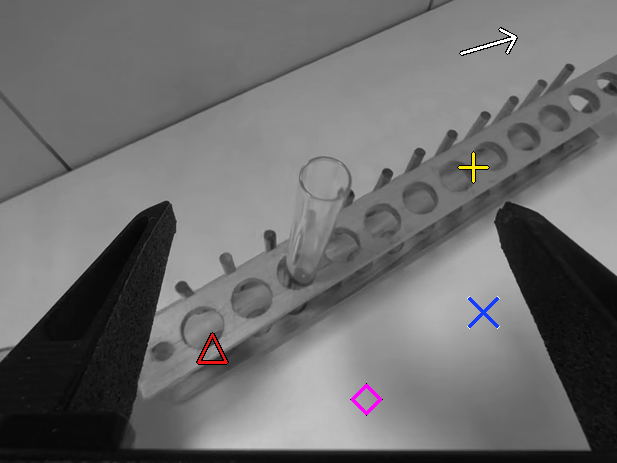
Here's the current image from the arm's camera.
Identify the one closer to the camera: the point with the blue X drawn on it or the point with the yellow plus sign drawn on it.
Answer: the point with the yellow plus sign drawn on it
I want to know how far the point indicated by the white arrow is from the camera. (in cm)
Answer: approx. 43.6 cm
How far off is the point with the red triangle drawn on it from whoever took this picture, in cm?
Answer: approx. 21.4 cm
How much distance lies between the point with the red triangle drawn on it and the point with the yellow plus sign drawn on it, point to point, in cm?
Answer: approx. 19.1 cm
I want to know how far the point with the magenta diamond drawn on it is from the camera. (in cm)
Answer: approx. 28.8 cm
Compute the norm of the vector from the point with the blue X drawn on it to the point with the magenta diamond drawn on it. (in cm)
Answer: approx. 11.1 cm
